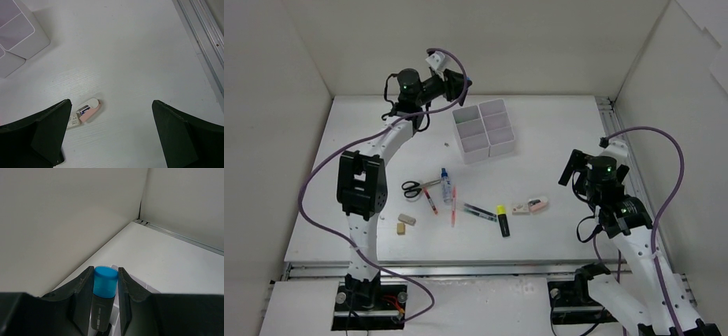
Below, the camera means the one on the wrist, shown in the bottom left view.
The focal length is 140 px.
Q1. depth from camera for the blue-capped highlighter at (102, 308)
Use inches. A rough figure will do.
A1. 6 inches

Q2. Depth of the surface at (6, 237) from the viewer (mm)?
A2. 255 millimetres

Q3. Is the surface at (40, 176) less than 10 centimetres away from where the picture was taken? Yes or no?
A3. no

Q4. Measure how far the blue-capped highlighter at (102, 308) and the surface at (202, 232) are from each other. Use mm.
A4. 723 millimetres

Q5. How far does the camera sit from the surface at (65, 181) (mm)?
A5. 303 millimetres

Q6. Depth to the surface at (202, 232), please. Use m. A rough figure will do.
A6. 0.67 metres

